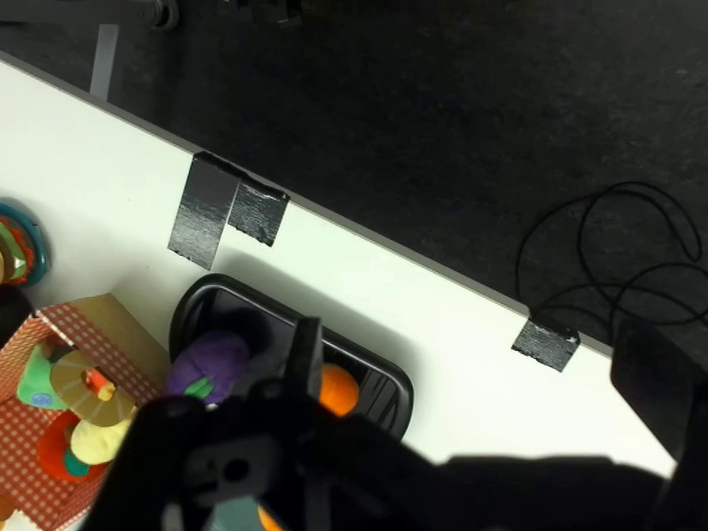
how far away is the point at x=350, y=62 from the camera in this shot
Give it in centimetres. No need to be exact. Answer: Estimated at 122 centimetres.
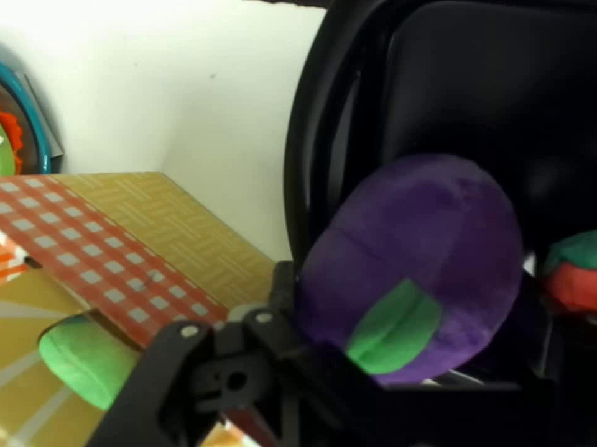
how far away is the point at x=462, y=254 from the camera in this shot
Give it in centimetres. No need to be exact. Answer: Estimated at 13 centimetres.
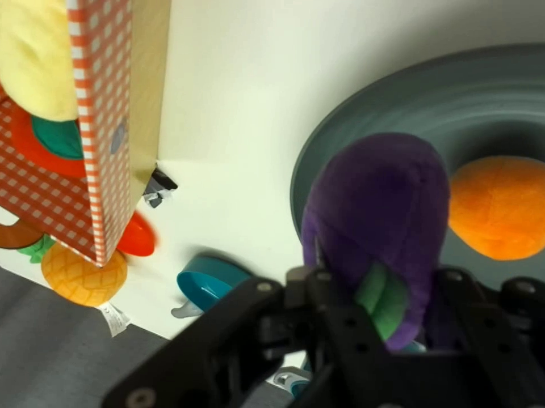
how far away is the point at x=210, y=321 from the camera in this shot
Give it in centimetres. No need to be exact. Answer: Estimated at 11 centimetres.
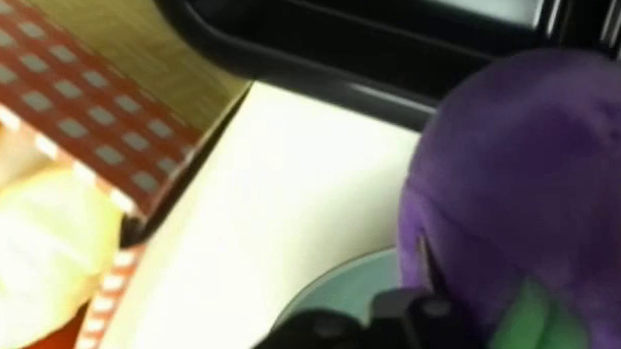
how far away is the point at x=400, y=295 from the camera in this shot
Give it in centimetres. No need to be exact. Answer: Estimated at 14 centimetres.
